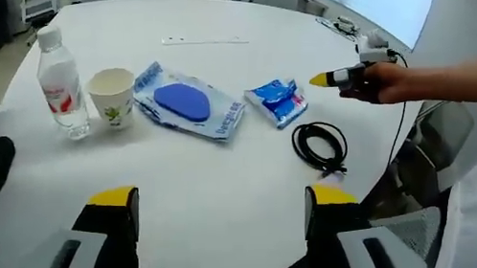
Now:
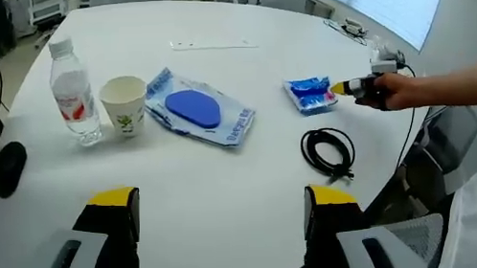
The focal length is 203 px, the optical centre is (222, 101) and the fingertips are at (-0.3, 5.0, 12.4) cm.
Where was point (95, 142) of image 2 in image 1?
[83, 135]
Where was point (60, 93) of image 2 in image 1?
[48, 84]
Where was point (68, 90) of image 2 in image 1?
[56, 81]
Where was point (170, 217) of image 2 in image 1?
[160, 213]
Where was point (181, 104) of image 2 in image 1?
[170, 98]
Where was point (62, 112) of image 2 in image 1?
[50, 105]
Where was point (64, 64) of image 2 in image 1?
[52, 56]
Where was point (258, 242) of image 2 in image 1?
[250, 238]
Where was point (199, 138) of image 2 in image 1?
[188, 132]
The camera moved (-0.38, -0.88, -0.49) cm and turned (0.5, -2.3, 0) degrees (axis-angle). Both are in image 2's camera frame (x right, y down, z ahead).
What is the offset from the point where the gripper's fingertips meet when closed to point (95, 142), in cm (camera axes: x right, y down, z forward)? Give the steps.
In image 1: (83, 135)
Lens distortion: too large to triangulate
Estimated depth ≈ 27.3 cm
Right of the camera ≈ -20.2 cm
Down from the camera ≈ 6.5 cm
Offset = (right, down, depth) - fingertips = (-20.2, 6.5, 27.3) - (-0.3, 5.0, 12.4) = (-19.9, 1.5, 14.9) cm
Between the fingers? no
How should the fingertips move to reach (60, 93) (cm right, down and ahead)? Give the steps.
In image 1: (48, 84)
Lens distortion: too large to triangulate
Estimated depth ≈ 19.4 cm
Right of the camera ≈ -20.2 cm
Down from the camera ≈ -1.0 cm
Offset = (right, down, depth) - fingertips = (-20.2, -1.0, 19.4) - (-0.3, 5.0, 12.4) = (-19.9, -6.0, 7.0) cm
Between the fingers? no
